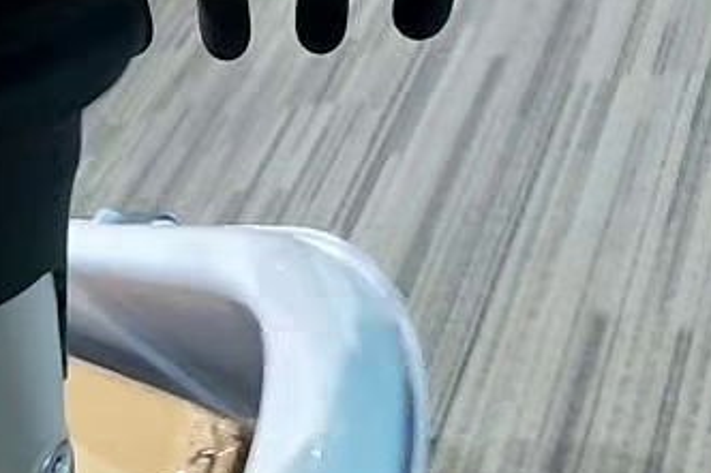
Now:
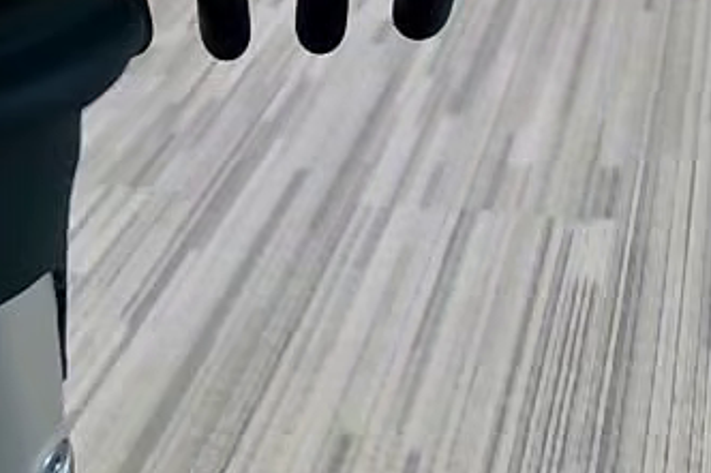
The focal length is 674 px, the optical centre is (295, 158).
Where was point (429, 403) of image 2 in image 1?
[694, 278]
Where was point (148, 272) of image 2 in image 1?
[356, 177]
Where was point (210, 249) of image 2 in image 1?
[415, 147]
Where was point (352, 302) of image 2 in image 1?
[583, 183]
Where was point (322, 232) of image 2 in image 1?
[536, 114]
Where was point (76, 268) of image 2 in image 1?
[284, 181]
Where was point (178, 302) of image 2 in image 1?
[392, 202]
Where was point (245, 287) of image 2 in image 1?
[459, 181]
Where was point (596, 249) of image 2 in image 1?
out of view
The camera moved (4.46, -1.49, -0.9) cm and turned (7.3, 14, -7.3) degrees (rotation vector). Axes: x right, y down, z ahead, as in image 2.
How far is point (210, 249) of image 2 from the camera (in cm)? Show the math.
Same point in image 1: (415, 147)
Lens distortion: small
Corrected for the turn = (415, 147) rotated by (-7.3, -14, 7.3) degrees = (244, 238)
Disparity in x = 244 - 210 = 34 px
Pixels from centre = 244 - 295 = -51 px
Depth = (focal length · move right - pixels from centre · move ahead) / disparity = (674 · 4.46 - (-51) · (-0.9)) / 34 = (3006.04 - 45.9) / 34 = 2960.14 / 34 = 87.1 cm
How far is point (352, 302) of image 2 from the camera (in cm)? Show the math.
Same point in image 1: (583, 183)
Lens distortion: small
Corrected for the turn = (583, 183) rotated by (-7.3, -14, 7.3) degrees = (396, 290)
Disparity in x = 396 - 352 = 44 px
Pixels from centre = 396 - 295 = 101 px
Depth = (focal length · move right - pixels from centre · move ahead) / disparity = (674 · 4.46 - 101 · (-0.9)) / 44 = (3006.04 - (-90.9)) / 44 = 3096.94 / 44 = 70.4 cm
